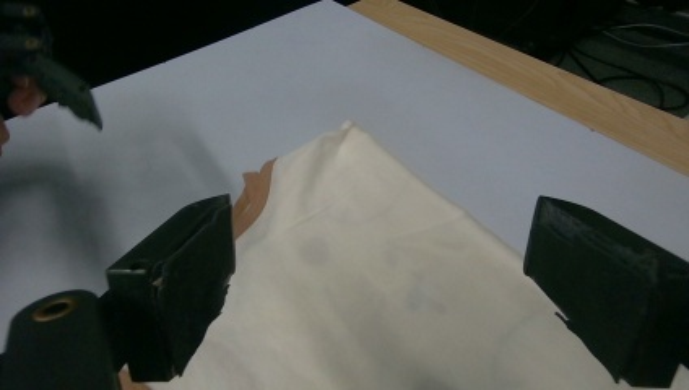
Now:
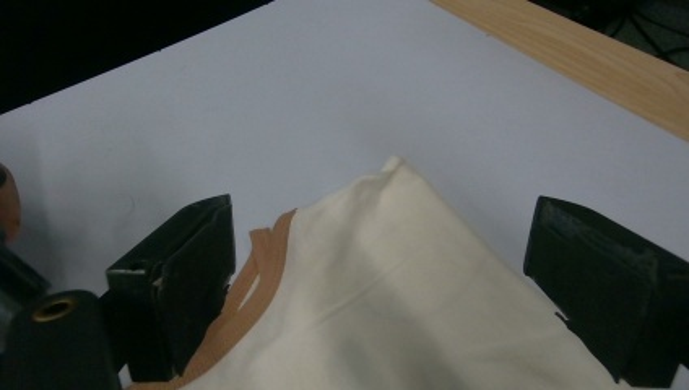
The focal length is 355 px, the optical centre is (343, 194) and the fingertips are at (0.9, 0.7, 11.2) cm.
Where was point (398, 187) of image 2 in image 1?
[351, 141]
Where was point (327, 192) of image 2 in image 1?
[298, 144]
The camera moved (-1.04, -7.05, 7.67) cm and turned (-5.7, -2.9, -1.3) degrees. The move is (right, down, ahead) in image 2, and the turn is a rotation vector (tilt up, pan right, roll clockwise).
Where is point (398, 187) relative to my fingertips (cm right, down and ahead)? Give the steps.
In image 1: (351, 141)
Lens distortion: small
Corrected for the turn = (351, 141) rotated by (5.7, 2.9, 1.3) degrees = (371, 104)
Shift in y = 104 - 187 = -83 px
Pixels from centre = 104 - 194 = -90 px
Depth = (focal length * move down - pixels from centre * move ahead) / shift = (355 * (-7.05) - (-90) * 7.67) / (-83) = (-2502.75 - (-690.3)) / (-83) = -1812.45 / (-83) = 21.8 cm
Right of the camera = (x - centre x) * depth / focal length = (398 - 343) * 21.8 / 355 = 3.4 cm
Down from the camera = (y - centre y) * depth / focal length = (187 - 194) * 21.8 / 355 = -0.4 cm
From the fingertips = (right, down, depth) - fingertips = (3.4, -0.4, 21.8) - (0.9, 0.7, 11.2) = (2.5, -1.1, 10.6) cm
Between the fingers? no
